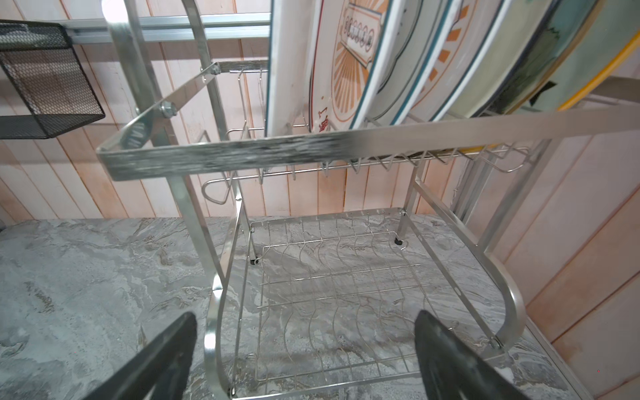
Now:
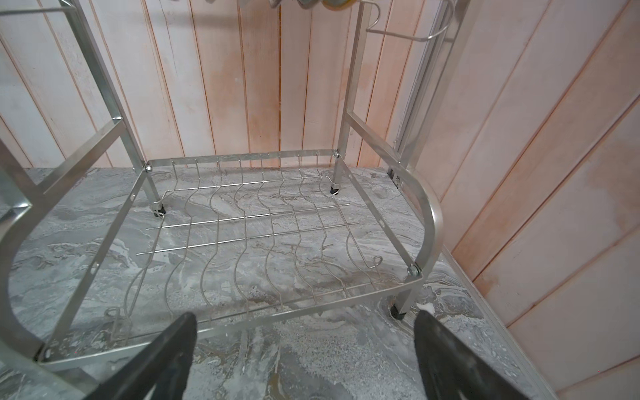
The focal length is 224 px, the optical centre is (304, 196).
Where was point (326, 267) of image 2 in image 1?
[402, 322]
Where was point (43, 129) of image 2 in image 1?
[166, 190]
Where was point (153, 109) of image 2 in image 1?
[245, 173]
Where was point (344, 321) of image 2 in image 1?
hidden
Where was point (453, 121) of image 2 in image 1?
hidden
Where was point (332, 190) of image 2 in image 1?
[397, 241]
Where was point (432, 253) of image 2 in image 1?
[514, 332]
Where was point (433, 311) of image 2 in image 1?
[512, 377]
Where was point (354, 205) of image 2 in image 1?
[419, 256]
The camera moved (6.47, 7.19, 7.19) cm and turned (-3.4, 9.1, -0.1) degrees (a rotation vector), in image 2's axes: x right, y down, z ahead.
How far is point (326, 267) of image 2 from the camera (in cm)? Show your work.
Same point in image 1: (402, 322)
Lens distortion: small, but non-square pixels can throw off triangulation
Estimated depth ≈ 31.3 cm
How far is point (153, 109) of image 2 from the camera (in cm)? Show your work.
Same point in image 1: (245, 173)
Lens distortion: small
Corrected for the turn = (245, 173) rotated by (3.4, -9.1, 0.1) degrees = (204, 158)
Parallax in x = 204 - 153 = 51 px
Pixels from centre = 204 - 304 = -100 px
Depth = (focal length × move right - pixels from centre × move ahead) / parallax = (224 × 6.47 - (-100) × 7.19) / 51 = (1449.28 - (-719)) / 51 = 2168.28 / 51 = 42.5 cm
